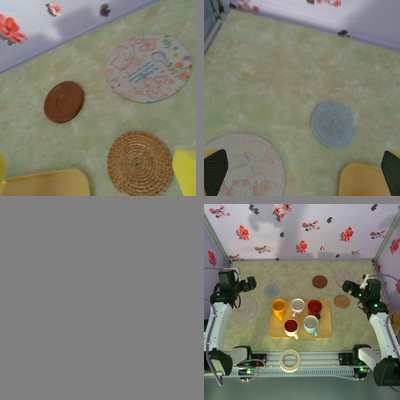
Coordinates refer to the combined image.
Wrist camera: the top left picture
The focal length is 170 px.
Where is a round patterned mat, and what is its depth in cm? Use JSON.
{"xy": [149, 67], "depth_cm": 35.9}
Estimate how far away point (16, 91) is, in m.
0.529
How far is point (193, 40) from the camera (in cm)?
34.5
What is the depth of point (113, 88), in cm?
37.2
